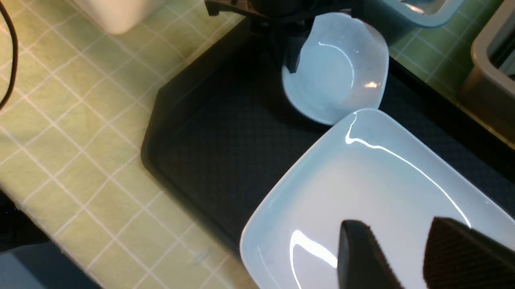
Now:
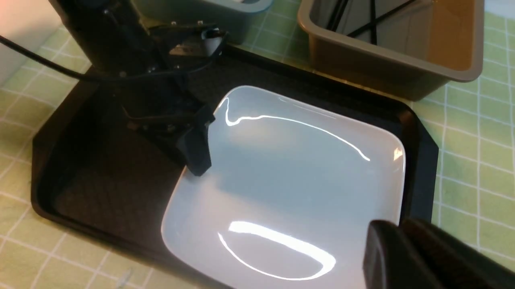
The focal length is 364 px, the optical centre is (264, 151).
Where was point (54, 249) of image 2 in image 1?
[148, 203]
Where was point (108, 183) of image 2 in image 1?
[212, 156]
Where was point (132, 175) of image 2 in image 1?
[236, 156]
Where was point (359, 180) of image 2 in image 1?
hidden
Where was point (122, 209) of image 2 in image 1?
[218, 187]
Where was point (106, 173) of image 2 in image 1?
[213, 145]
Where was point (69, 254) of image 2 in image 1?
[159, 212]
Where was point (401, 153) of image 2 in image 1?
out of view
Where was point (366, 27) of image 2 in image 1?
out of view
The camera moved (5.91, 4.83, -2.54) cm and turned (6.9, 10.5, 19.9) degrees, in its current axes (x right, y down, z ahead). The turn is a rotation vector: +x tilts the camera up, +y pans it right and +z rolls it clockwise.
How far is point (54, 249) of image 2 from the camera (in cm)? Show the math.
Match in image 1: (148, 203)
Lens distortion: small
Corrected for the turn = (148, 203) rotated by (-6.9, -10.5, -19.9) degrees = (101, 307)
Shift in y = 307 - 249 = 58 px
Pixels from centre = 307 - 151 = 156 px
Depth = (focal length * move down - pixels from centre * move ahead) / shift = (364 * 4.83 - 156 * (-2.54)) / 58 = (1758.12 - (-396.24)) / 58 = 2154.36 / 58 = 37.1 cm
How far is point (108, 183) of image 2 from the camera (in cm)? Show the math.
Match in image 1: (212, 156)
Lens distortion: small
Corrected for the turn = (212, 156) rotated by (-6.9, -10.5, -19.9) degrees = (155, 231)
Shift in y = 231 - 183 = 48 px
Pixels from centre = 231 - 151 = 80 px
Depth = (focal length * move down - pixels from centre * move ahead) / shift = (364 * 4.83 - 80 * (-2.54)) / 48 = (1758.12 - (-203.2)) / 48 = 1961.32 / 48 = 40.9 cm
